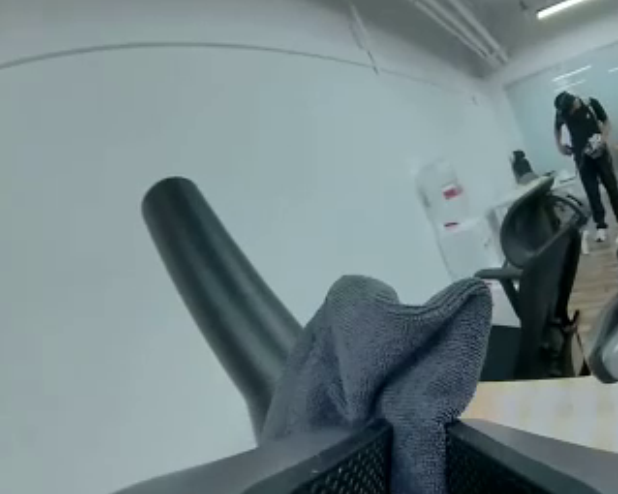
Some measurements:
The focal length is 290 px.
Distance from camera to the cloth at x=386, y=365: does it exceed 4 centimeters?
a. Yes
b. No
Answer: a.
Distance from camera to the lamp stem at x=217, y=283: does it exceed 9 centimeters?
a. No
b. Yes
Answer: b.
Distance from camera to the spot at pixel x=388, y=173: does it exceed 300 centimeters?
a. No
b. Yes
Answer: a.
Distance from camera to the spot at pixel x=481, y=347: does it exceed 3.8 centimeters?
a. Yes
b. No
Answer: a.
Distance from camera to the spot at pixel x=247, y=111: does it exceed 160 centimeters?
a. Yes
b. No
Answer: b.
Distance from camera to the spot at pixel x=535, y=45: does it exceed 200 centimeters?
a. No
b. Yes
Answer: b.
